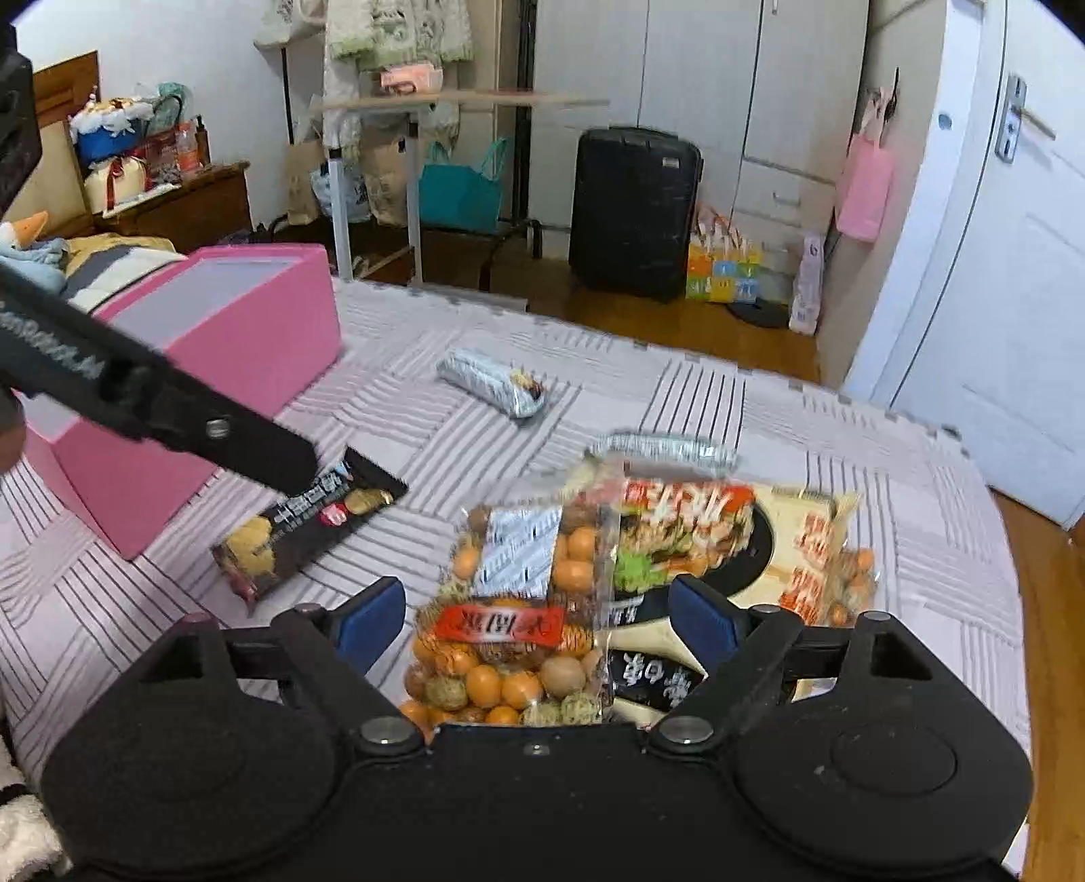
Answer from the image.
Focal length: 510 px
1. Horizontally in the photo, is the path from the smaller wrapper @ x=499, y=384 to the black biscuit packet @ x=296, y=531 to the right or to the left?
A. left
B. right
A
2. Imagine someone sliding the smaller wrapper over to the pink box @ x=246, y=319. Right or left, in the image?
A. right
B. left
B
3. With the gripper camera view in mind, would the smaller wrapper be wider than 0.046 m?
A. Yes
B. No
B
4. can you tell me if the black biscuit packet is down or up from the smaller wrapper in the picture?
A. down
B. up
A
